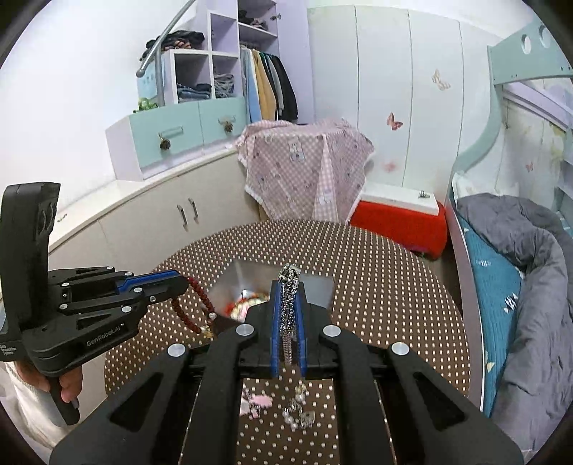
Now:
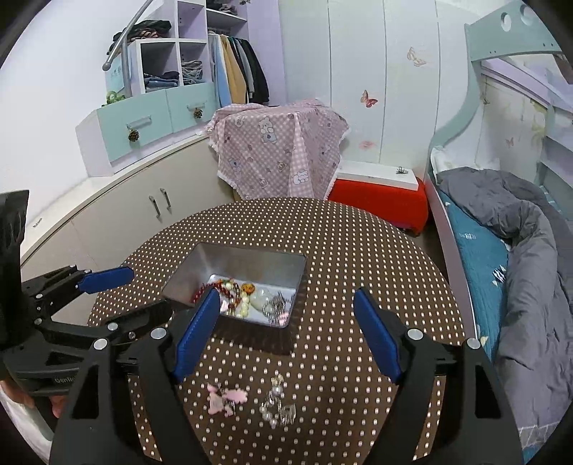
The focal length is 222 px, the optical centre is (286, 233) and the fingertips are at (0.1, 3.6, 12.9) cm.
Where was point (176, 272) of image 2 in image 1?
[213, 284]
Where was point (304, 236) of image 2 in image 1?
[331, 260]
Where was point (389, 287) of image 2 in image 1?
[405, 312]
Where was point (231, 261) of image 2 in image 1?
[264, 279]
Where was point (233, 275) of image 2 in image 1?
[264, 292]
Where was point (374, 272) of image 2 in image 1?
[392, 297]
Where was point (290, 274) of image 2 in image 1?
[318, 295]
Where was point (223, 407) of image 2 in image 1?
[249, 410]
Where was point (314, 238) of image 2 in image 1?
[340, 262]
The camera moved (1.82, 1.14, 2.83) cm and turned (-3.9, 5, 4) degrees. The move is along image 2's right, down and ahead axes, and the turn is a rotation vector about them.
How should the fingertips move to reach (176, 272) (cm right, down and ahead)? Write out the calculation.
Same point in image 1: (213, 284)
Lens distortion: too large to triangulate
Estimated depth ≈ 22.8 cm
Right of the camera ≈ -12.6 cm
Down from the camera ≈ 4.4 cm
Offset = (right, down, depth) − fingertips = (-12.6, 4.4, 22.8) − (0.1, 3.6, 12.9) = (-12.7, 0.8, 9.9) cm
Would closing now pinch that exact spot? no
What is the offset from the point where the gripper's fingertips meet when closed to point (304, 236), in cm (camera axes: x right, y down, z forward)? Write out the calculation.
Same point in image 1: (331, 260)
Lens distortion: small
With the camera's turn undone = (331, 260) rotated by (3.9, -5, -4) degrees = (312, 242)
Disparity in x = 312 − 304 = 8 px, too small to triangulate
Estimated depth ≈ 37.0 cm
Right of the camera = (x − centre x) × depth / focal length = (304 − 286) × 37.0 / 222 = 3.0 cm
Down from the camera = (y − centre y) × depth / focal length = (236 − 233) × 37.0 / 222 = 0.5 cm
Offset = (right, down, depth) − fingertips = (3.0, 0.5, 37.0) − (0.1, 3.6, 12.9) = (2.9, -3.1, 24.1) cm
Would closing now pinch that exact spot? no
